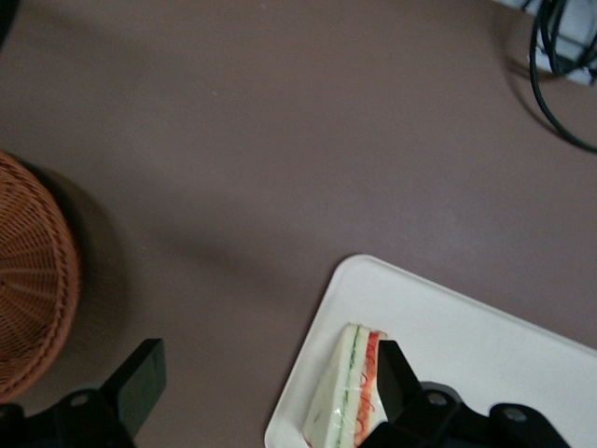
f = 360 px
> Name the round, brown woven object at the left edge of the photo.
A wicker basket
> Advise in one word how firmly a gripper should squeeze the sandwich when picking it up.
Gently
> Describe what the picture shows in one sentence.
A robot's black gripper is above a brownish surface with a sandwich on a white tray, part of a woven basket at the left and black cables in the top right corner.
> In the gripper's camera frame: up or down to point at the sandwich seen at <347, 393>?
down
